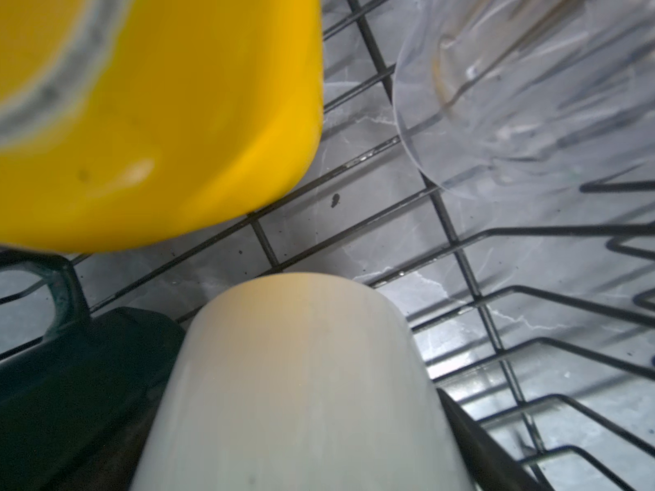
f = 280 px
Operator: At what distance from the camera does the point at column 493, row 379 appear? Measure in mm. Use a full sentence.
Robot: Judging by eye, the point at column 493, row 379 is 155 mm from the camera.
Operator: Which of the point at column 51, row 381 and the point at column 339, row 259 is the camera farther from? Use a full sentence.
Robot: Between the point at column 339, row 259 and the point at column 51, row 381, the one that lies farther from the camera is the point at column 339, row 259.
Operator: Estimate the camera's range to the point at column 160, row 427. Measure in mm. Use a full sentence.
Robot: The depth of the point at column 160, row 427 is 61 mm.
